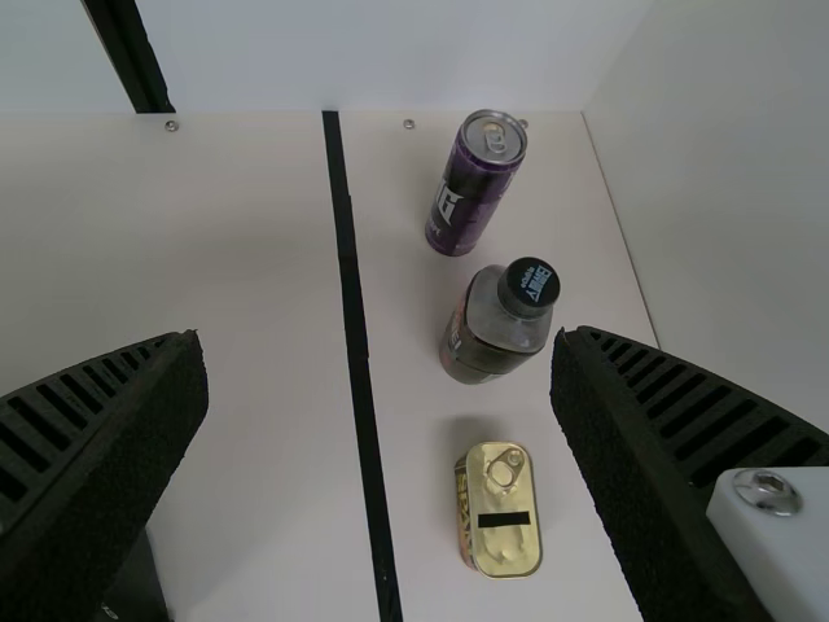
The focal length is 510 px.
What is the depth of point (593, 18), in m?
0.516
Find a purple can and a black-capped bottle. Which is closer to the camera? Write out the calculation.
Purple can: at (490, 141), depth ≈ 40.1 cm
Black-capped bottle: at (501, 318), depth ≈ 36.3 cm
Compare the depths: 36.3 < 40.1
Closer to the camera: black-capped bottle
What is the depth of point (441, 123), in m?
0.595
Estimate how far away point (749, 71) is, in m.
0.402
